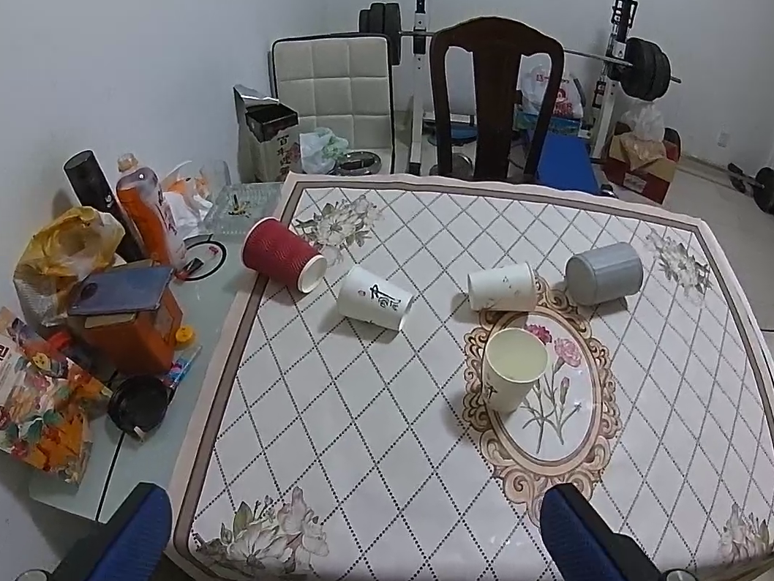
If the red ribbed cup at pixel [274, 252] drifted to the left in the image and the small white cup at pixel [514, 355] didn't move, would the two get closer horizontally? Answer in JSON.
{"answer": "no"}

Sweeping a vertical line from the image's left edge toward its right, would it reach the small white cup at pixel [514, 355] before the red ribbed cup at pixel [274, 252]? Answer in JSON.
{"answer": "no"}

